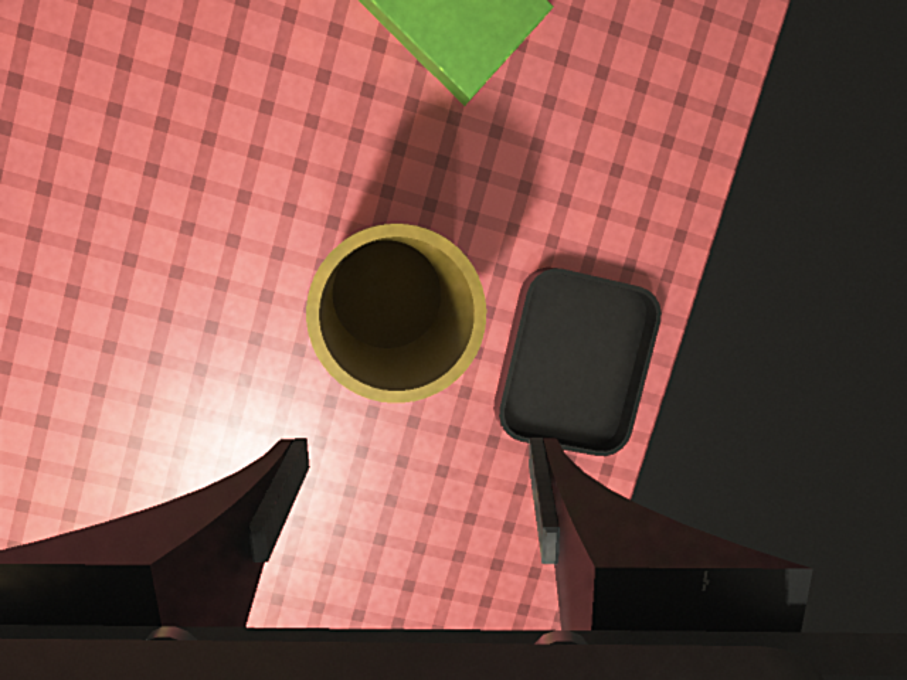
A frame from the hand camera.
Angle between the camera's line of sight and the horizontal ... 79 deg
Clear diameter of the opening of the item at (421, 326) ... 53 millimeters
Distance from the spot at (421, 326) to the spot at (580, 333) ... 78 millimeters
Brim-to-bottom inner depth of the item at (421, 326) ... 93 millimeters
